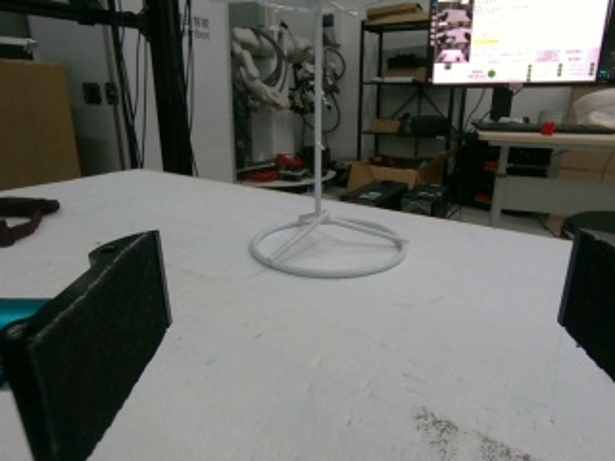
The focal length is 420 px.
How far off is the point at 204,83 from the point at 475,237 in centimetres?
246.4

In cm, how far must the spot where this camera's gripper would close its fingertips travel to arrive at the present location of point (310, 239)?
28.3

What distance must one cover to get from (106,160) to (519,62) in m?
2.116

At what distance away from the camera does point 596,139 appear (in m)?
1.253

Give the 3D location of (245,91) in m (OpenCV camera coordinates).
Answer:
(-0.454, -1.017, 3.056)

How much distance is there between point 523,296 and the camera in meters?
0.281

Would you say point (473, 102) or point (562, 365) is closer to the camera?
point (562, 365)

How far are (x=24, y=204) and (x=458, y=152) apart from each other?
2.791 meters

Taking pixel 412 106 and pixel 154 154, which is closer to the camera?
pixel 154 154

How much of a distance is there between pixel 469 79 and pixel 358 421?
5.662 feet

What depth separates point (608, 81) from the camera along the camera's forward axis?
1494 millimetres

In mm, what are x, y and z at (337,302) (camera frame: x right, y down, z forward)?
(20, 48, 278)

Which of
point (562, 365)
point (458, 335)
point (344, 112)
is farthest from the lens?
point (344, 112)

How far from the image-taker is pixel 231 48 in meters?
2.907

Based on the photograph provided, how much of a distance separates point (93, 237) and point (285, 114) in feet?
10.631

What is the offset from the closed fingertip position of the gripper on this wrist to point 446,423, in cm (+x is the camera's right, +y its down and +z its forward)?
(4.8, 7.6, 6.4)

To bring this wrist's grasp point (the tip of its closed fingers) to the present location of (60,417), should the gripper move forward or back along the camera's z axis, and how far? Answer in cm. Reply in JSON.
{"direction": "back", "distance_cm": 5.6}

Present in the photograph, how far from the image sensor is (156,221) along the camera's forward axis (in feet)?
1.472

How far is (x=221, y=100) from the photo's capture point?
8.875 feet

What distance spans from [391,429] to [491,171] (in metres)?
2.913

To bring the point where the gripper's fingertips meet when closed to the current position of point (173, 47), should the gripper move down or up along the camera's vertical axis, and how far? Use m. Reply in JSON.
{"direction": "up", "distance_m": 0.628}

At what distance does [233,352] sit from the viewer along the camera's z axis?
226 millimetres

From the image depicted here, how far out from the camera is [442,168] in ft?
9.657

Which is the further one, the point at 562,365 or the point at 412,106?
the point at 412,106

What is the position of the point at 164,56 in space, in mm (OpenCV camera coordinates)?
(-481, -586, 1413)

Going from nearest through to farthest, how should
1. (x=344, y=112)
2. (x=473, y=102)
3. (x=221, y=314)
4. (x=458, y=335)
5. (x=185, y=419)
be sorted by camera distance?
(x=185, y=419) < (x=458, y=335) < (x=221, y=314) < (x=473, y=102) < (x=344, y=112)

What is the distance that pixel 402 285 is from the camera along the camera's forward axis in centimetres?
30.2
